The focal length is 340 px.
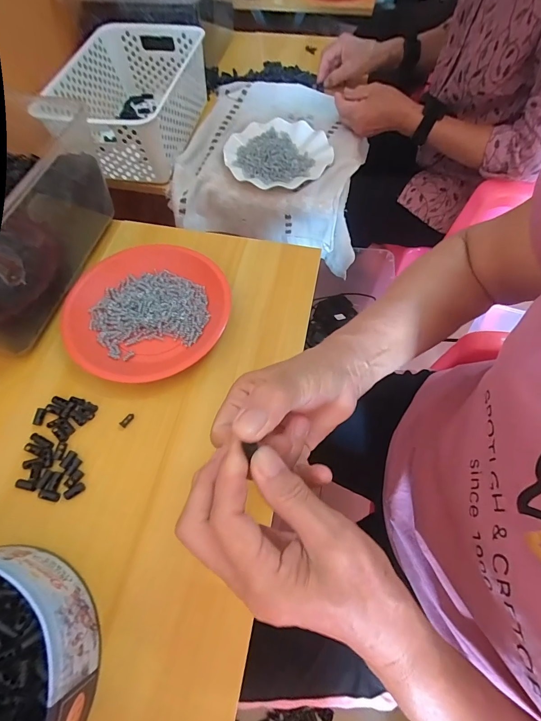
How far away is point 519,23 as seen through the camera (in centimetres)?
44.9

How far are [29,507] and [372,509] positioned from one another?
1.419 ft

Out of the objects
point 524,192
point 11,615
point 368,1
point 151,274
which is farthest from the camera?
point 368,1

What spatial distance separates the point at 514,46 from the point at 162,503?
73.0cm

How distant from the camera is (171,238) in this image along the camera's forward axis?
1.617ft

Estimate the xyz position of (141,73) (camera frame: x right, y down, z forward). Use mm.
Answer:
(-263, -585, 705)

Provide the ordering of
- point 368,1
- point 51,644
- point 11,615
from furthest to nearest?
point 368,1
point 11,615
point 51,644

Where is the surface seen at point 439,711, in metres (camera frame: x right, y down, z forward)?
(0.087, 0.182, 0.175)

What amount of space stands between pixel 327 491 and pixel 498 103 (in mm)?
681

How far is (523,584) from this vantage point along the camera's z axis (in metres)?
0.185

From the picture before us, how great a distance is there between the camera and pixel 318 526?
0.581ft

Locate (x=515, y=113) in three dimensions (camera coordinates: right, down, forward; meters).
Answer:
(0.395, -0.398, 0.551)

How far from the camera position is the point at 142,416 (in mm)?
377

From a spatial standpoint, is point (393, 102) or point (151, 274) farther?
point (393, 102)

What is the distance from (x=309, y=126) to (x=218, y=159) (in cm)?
18.8

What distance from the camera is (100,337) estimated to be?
41.4 cm

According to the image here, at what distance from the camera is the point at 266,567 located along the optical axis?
6.52 inches

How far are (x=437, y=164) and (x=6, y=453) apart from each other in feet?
2.748

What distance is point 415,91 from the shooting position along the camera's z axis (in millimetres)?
747

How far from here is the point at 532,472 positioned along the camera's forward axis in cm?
18.5

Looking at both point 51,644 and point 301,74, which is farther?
point 301,74

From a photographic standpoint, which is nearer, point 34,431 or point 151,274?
point 34,431

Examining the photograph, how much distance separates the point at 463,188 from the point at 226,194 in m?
0.449
